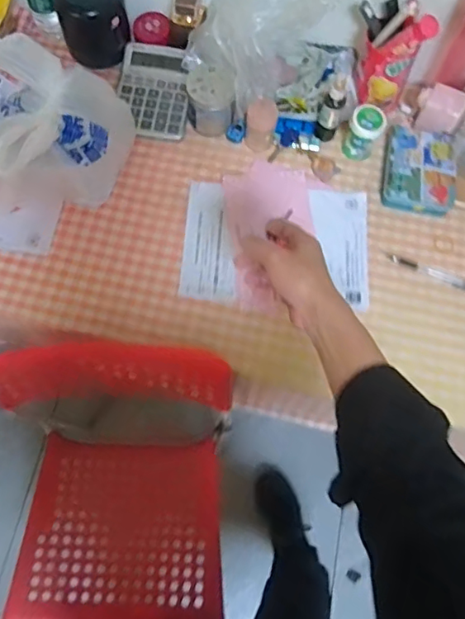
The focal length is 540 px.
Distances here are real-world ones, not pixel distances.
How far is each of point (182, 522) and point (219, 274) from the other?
48.8 cm

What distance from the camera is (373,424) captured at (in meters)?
0.45

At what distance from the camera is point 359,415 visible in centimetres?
45.9

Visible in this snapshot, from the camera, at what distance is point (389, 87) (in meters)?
0.89

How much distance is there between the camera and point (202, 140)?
3.034 ft

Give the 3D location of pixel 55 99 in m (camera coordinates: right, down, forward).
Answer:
(-0.265, -0.315, 0.782)

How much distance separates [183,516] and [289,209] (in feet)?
1.97

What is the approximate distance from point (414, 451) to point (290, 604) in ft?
1.88

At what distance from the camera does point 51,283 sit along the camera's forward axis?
0.83 meters

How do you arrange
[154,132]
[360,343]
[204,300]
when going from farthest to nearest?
[154,132], [204,300], [360,343]

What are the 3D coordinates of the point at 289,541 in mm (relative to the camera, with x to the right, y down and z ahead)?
(137, 559, 1340)

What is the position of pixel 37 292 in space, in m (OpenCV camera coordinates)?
(-0.303, -0.027, 0.829)

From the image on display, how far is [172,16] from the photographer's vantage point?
922mm

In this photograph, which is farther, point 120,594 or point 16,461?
point 16,461

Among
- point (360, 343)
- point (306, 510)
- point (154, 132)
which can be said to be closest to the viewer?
point (360, 343)

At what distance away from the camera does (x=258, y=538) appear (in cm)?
136.7

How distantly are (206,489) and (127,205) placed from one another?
0.55m

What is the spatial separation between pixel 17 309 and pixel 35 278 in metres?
0.05

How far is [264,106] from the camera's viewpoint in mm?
877

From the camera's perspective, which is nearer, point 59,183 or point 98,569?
point 59,183

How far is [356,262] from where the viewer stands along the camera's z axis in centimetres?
86.4

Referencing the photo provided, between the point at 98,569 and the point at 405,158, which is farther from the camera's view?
the point at 98,569

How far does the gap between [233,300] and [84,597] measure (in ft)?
1.96
